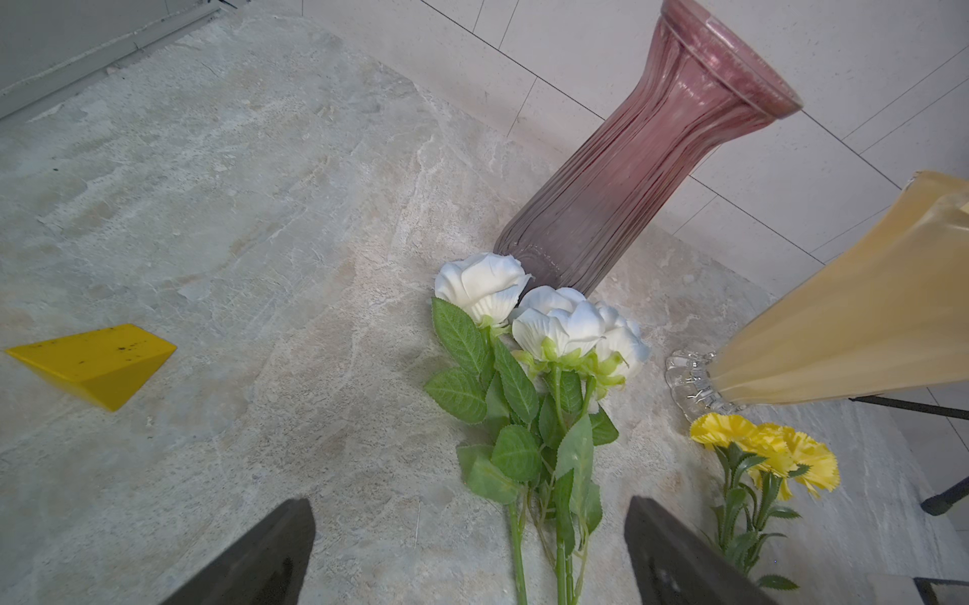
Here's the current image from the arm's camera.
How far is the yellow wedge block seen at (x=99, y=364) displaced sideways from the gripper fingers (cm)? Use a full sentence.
The horizontal offset in the image from the tool tip to the yellow wedge block seen at (x=99, y=364) is 17.2 cm to the left.
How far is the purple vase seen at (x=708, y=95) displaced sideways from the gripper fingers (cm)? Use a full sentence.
The horizontal offset in the image from the tool tip to the purple vase seen at (x=708, y=95) is 13.4 cm to the right.
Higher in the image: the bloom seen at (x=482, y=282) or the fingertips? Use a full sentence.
The bloom seen at (x=482, y=282) is higher in the image.
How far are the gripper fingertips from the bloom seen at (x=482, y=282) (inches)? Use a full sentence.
The bloom seen at (x=482, y=282) lies roughly 6.7 in from the fingertips.
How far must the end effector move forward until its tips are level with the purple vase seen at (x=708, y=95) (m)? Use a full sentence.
The remaining forward travel before the fingers are even with the purple vase seen at (x=708, y=95) is 0.161 m.
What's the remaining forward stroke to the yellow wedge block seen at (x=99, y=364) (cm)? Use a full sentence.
In the gripper's forward direction, the gap from the tips to the yellow wedge block seen at (x=99, y=364) measures 6.8 cm.
